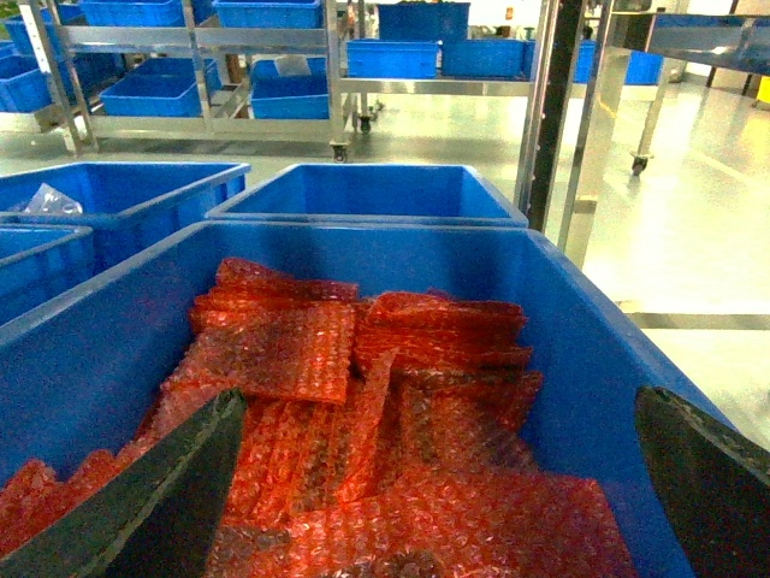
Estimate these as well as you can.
- Q: lateral offset of the blue tote seen at (579,348) from the end effector's fingertips. [centimetres]
- 10.9 cm to the right
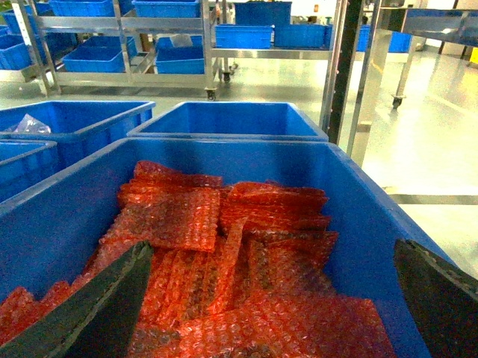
- Q: lateral offset of the packet tote seen at (351,193) from the end effector's fingertips. [centimetres]
- 11.0 cm to the right
